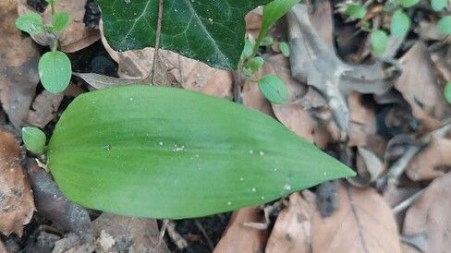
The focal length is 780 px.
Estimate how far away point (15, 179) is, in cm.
27.0
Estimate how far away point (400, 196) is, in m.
0.329
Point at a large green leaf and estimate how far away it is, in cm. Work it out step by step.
Pixel: (178, 155)
Endpoints: (51, 144), (350, 172)
Apparent size = sqrt((350 - 51)^2 + (172 - 144)^2) = 300 px
Physical size ≈ 9.1 cm
Depth = focal length * physical size / apparent size = 780 * 9.1 / 300 = 23.7 cm
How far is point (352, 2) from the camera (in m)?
0.331
